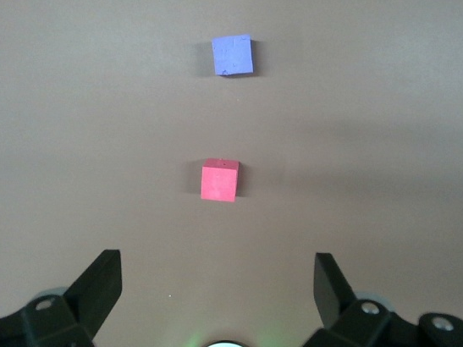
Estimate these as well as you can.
Prompt: offset fingertips→the purple-blue block at 233,59, gripper frame, all three axes
No need to be exact.
Response: right 0cm, up 17cm and forward 38cm

